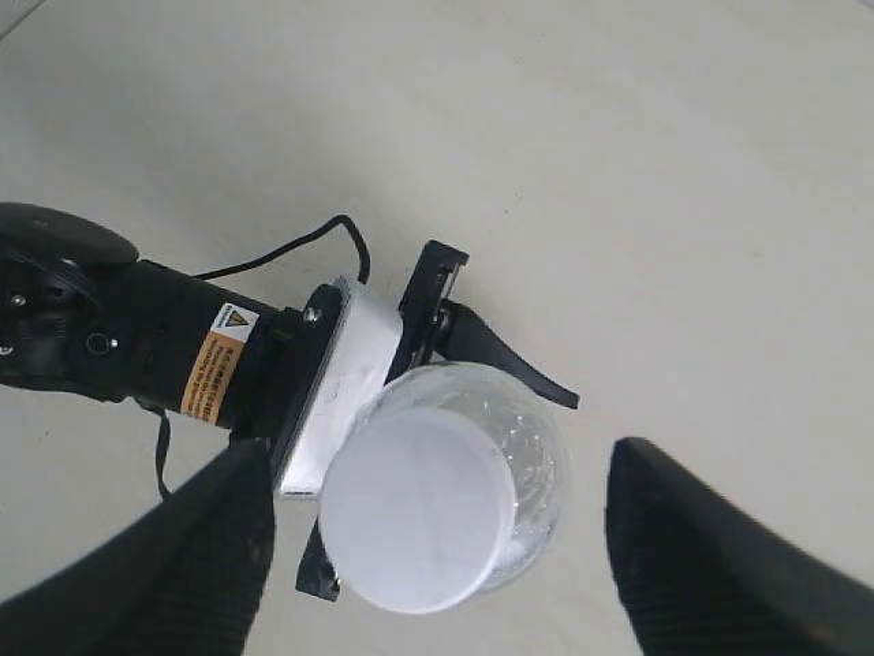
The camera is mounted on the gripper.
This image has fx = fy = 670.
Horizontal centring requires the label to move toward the right.
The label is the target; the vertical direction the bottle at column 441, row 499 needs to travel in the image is up.
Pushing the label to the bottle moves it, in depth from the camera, closer
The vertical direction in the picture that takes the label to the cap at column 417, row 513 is down.
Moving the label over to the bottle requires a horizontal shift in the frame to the right.
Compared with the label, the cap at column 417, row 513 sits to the right in the photo.
